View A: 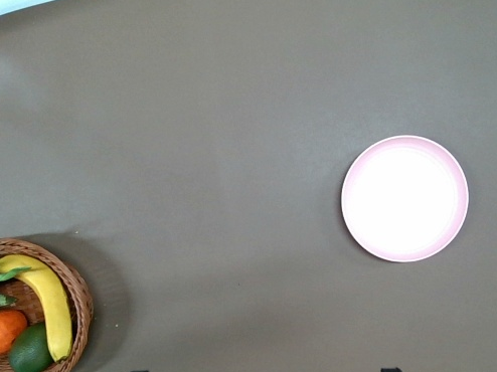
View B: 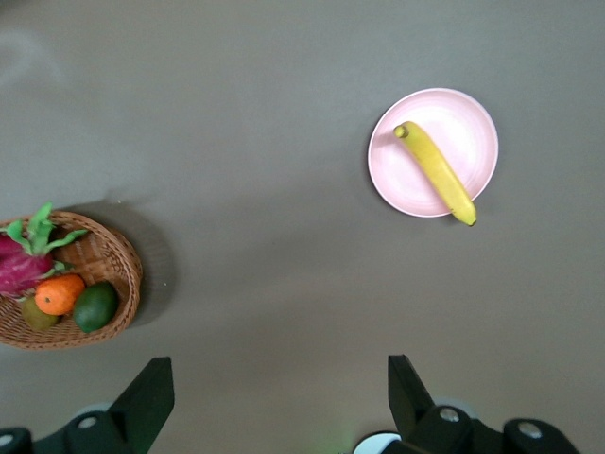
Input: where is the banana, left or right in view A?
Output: left
